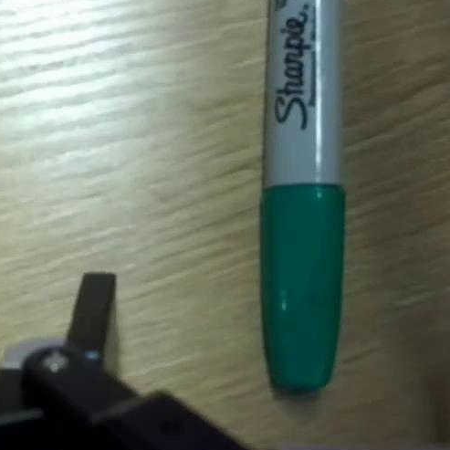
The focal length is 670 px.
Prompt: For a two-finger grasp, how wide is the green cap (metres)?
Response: 0.020 metres.

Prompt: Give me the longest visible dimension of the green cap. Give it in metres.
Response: 0.053 metres.

